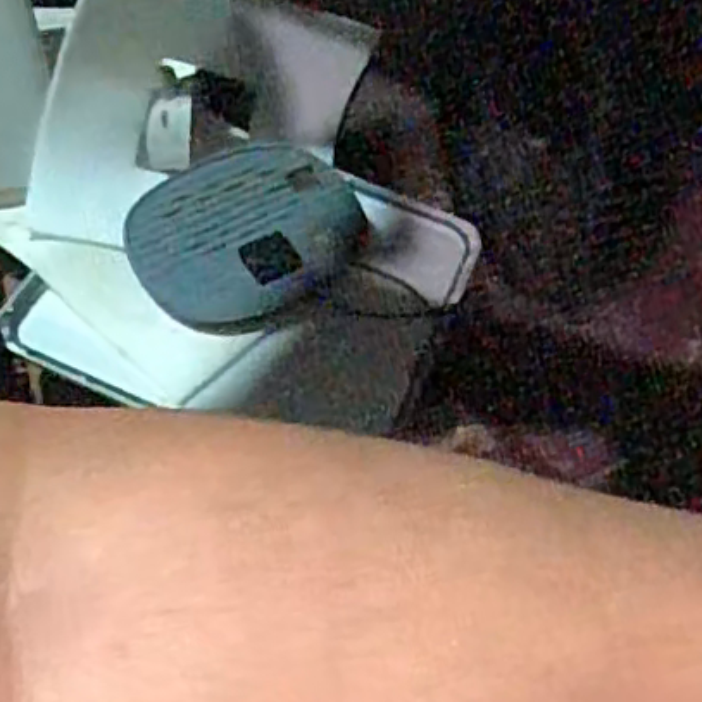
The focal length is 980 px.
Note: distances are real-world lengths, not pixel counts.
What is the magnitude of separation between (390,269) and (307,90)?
0.17 metres

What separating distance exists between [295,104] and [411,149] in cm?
12.0

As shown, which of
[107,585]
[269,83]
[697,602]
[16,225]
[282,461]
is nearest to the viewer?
[107,585]

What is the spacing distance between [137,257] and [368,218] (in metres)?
0.20

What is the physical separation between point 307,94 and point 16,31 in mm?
259

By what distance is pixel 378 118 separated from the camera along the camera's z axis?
0.89 metres

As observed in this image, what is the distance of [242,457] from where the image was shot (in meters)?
0.20

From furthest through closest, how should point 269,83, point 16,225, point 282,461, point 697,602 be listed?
point 269,83 → point 16,225 → point 697,602 → point 282,461

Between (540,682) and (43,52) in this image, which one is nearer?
(540,682)

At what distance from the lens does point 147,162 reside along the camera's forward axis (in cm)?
78.7

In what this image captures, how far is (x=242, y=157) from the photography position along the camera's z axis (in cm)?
79.4

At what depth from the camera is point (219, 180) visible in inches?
30.84

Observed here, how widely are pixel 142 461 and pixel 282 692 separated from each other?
5.1cm

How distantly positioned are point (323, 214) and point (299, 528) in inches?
25.32

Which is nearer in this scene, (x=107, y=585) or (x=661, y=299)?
(x=107, y=585)

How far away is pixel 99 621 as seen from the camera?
172 mm

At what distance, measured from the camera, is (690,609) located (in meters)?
0.22

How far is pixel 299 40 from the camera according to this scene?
78.7 centimetres

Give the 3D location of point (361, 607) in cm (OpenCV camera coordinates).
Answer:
(0.2, 4.8, 18.6)

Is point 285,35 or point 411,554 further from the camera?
point 285,35

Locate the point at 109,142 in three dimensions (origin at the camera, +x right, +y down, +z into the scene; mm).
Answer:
(-196, -170, 781)

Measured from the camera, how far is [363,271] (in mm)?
788

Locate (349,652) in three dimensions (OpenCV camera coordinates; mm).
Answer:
(-1, 56, 183)
